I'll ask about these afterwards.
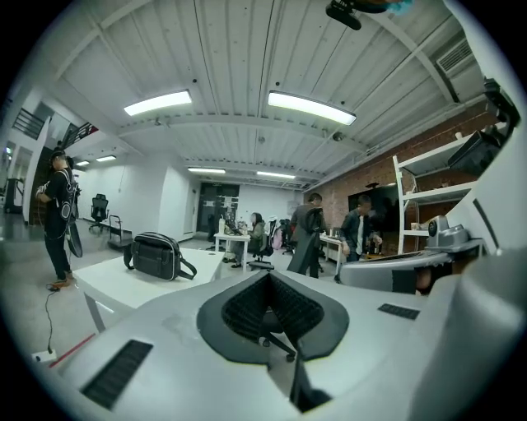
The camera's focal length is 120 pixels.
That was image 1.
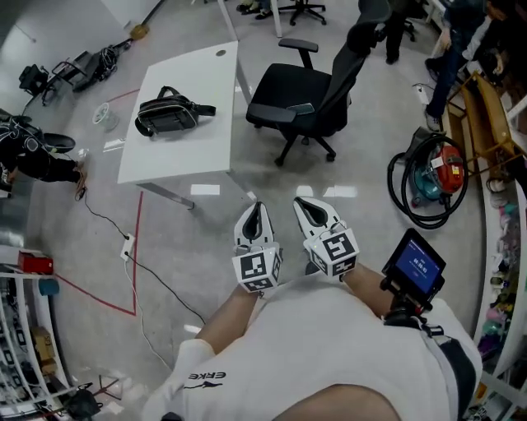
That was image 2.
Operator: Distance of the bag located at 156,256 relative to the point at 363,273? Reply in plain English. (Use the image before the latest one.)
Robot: Around 0.64 meters, point to point.
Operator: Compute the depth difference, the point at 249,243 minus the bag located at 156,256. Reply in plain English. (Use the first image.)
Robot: It's 2.03 meters deeper.
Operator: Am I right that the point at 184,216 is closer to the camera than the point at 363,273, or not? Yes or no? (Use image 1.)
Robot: No
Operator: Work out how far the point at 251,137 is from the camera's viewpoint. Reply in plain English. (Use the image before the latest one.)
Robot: Maybe 2.57 meters.
